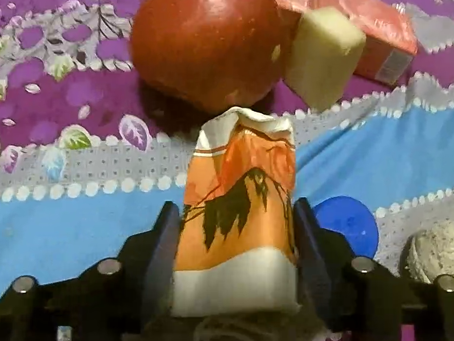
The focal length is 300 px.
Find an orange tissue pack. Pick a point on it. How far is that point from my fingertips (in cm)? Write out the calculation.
Where the fingertips would meet: pixel (237, 216), depth ≈ 13.1 cm
Orange tissue pack: pixel (237, 229), depth ≈ 9.3 cm
Forward = object depth - fingertip depth = 9.3 - 13.1 = -3.8 cm
Right of the fingertips ≈ 0.0 cm
Down from the fingertips ≈ -0.6 cm
Straight-line distance = √(forward² + right² + down²) = √((-3.8)² + 0.0² + (-0.6)²) = 3.8 cm
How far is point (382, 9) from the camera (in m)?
0.185
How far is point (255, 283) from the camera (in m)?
0.081
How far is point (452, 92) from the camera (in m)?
0.197
